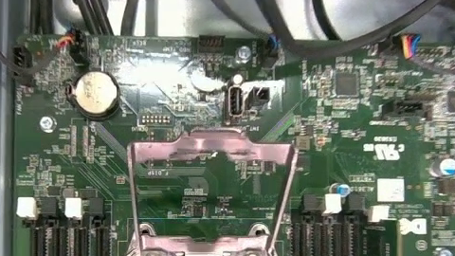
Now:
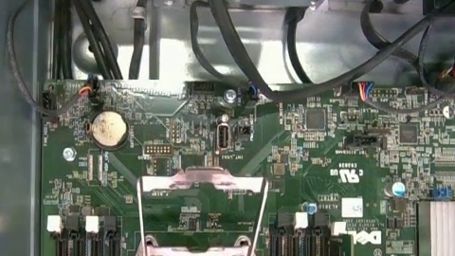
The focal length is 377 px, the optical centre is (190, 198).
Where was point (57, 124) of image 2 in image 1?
[33, 88]
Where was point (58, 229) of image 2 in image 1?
[32, 215]
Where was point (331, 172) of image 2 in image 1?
[365, 147]
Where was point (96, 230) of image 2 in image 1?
[79, 216]
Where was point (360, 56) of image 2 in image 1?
[398, 10]
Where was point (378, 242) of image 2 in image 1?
[422, 232]
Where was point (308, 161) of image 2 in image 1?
[338, 134]
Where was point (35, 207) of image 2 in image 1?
[5, 188]
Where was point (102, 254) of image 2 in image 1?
[88, 246]
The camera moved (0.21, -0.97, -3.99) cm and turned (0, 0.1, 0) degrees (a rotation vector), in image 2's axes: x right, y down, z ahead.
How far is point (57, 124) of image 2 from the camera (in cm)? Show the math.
Same point in image 1: (33, 88)
Lens distortion: small
With the camera's turn undone = (33, 88) rotated by (0, -0.1, 0) degrees = (32, 88)
Shift in y = 88 - 124 = -36 px
Pixels from centre = 88 - 198 = -110 px
Depth = (focal length * move down - pixels from centre * move ahead) / shift = (377 * (-0.97) - (-110) * (-3.99)) / (-36) = (-365.69 - 438.9) / (-36) = -804.59 / (-36) = 22.3 cm
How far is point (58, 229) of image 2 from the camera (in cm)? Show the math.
Same point in image 1: (32, 215)
Lens distortion: small
With the camera's turn undone = (32, 215) rotated by (0, -0.1, 0) degrees = (31, 215)
Shift in x = 31 - 58 = -27 px
Pixels from centre = 31 - 190 = -159 px
Depth = (focal length * move right - pixels from centre * move ahead) / shift = (377 * 0.21 - (-159) * (-3.99)) / (-27) = (79.17 - 634.41) / (-27) = -555.24 / (-27) = 20.6 cm
